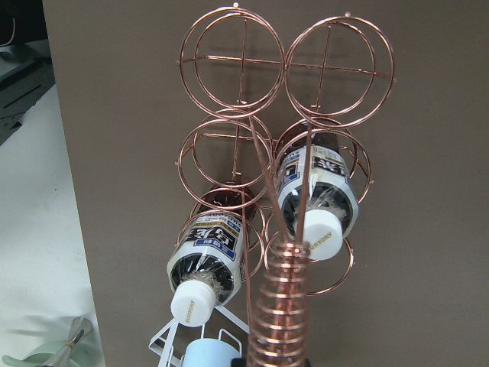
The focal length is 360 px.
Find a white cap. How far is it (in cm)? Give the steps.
Position in the image: (194, 298)
Endpoints: (185, 325), (201, 281)
Size in the image = √((201 − 185)² + (325 − 281)²) = 47 px
True size ≈ 3.8 cm
Distance from the camera = focal length × true size / size in the image = 360 × 3.8 / 47 = 29.1 cm
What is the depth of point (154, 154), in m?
0.454
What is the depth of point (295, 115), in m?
0.429
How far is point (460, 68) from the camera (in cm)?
40.3
